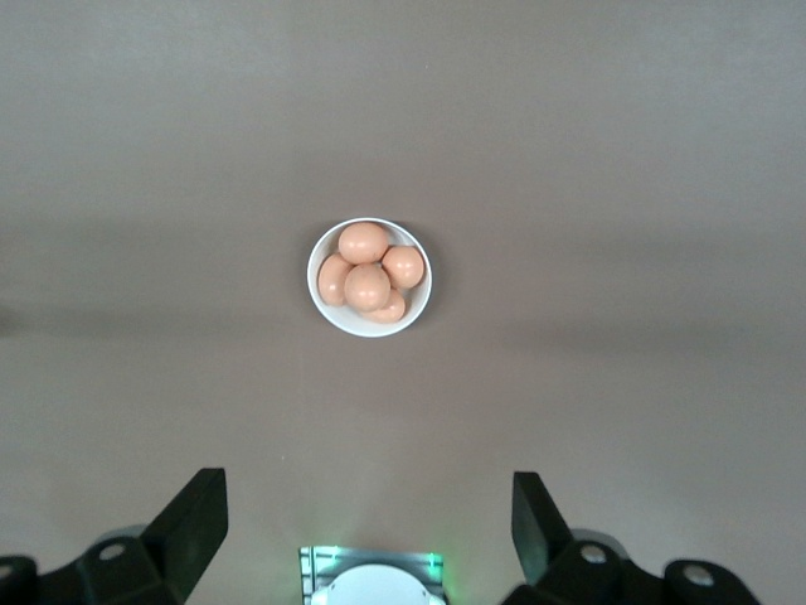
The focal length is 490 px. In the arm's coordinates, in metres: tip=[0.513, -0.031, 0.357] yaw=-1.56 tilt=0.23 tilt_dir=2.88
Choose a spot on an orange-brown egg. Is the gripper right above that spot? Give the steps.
Orange-brown egg: pixel (404, 265)
Going straight down, the gripper lands at: (412, 254)
Offset right in the image ≈ -0.007 m
Offset up in the image ≈ -0.009 m
Image right, in the arm's axes = (cos(yaw), sin(yaw)) = (cos(-1.56), sin(-1.56)) = (0.011, -1.000)
Image up, in the arm's axes = (-sin(yaw), cos(yaw)) = (1.000, 0.011)
Move = offset right × image right + offset up × image up = -0.007 × (0.011, -1.000) + (-0.009) × (1.000, 0.011) = (-0.009, 0.007) m
New position = tip + move = (0.513, -0.031) + (-0.009, 0.007) = (0.504, -0.024) m
Length of the move = √((-0.009)² + 0.007²) = 0.011 m
Lined up (within 0.02 m)? 0.011 < 0.02, so yes
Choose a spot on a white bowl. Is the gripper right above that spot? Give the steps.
White bowl: pixel (343, 318)
Going straight down, the gripper lands at: (412, 254)
Offset right in the image ≈ -0.071 m
Offset up in the image ≈ -0.067 m
Image right, in the arm's axes = (cos(yaw), sin(yaw)) = (cos(-1.56), sin(-1.56)) = (0.011, -1.000)
Image up, in the arm's axes = (-sin(yaw), cos(yaw)) = (1.000, 0.011)
Move = offset right × image right + offset up × image up = -0.071 × (0.011, -1.000) + (-0.067) × (1.000, 0.011) = (-0.068, 0.070) m
New position = tip + move = (0.513, -0.031) + (-0.068, 0.070) = (0.445, 0.039) m
Length of the move = √((-0.068)² + 0.070²) = 0.098 m
Lined up (within 0.02 m)? 0.098 ≥ 0.02, so no
